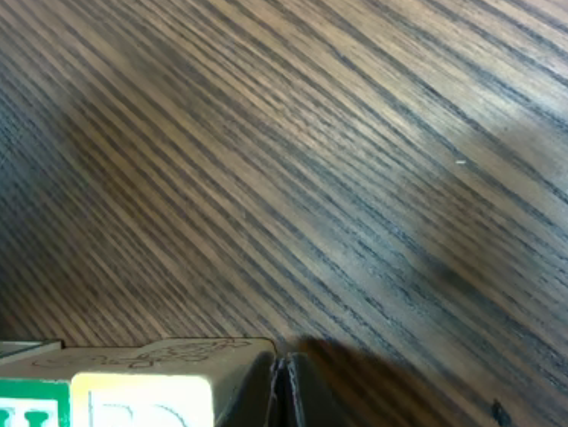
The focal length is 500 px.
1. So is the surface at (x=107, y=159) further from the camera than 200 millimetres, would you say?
no
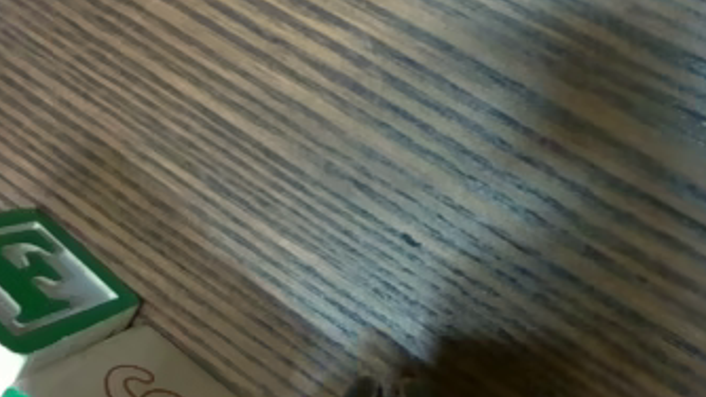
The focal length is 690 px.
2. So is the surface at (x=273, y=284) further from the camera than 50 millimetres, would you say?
yes
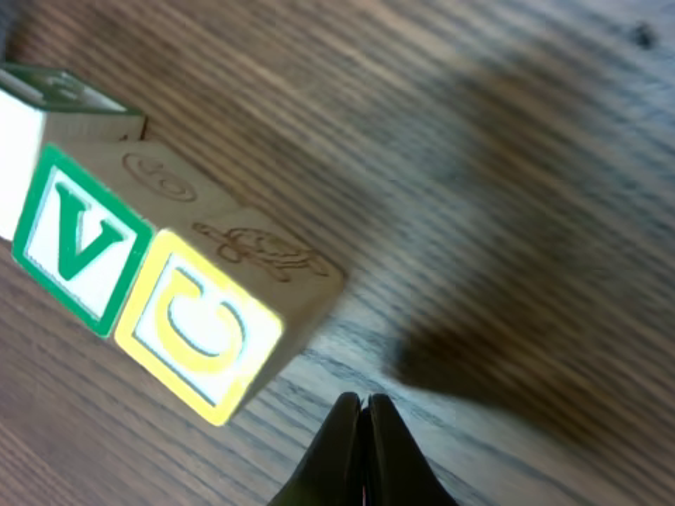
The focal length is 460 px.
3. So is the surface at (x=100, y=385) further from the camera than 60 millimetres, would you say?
yes
